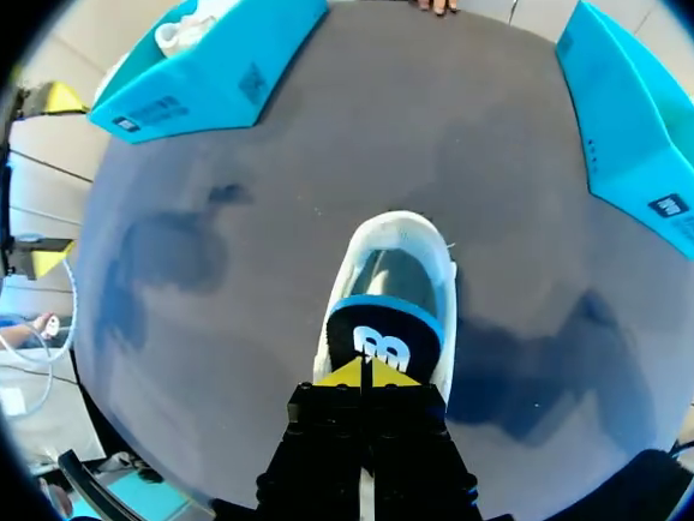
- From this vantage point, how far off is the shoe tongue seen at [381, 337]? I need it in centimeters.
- Its depth is about 10.8 centimeters.
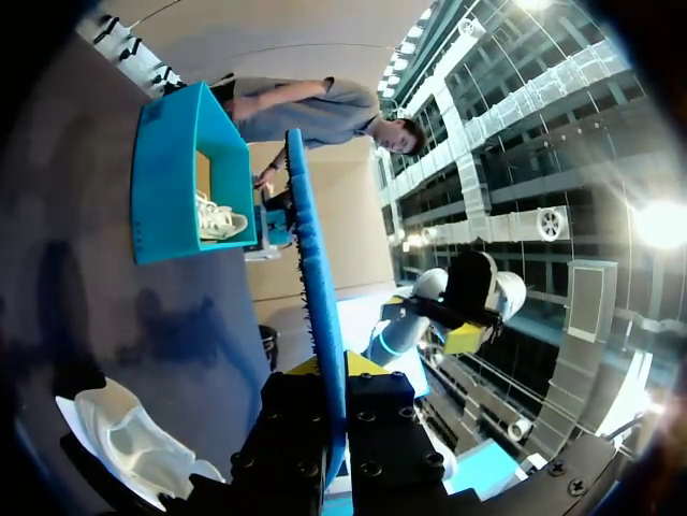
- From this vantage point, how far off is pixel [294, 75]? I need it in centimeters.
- Its depth is about 144.6 centimeters.
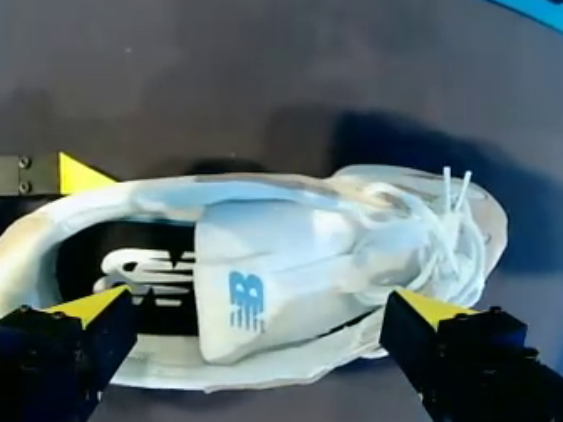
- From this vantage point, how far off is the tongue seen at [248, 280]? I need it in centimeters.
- Its depth is about 12.5 centimeters.
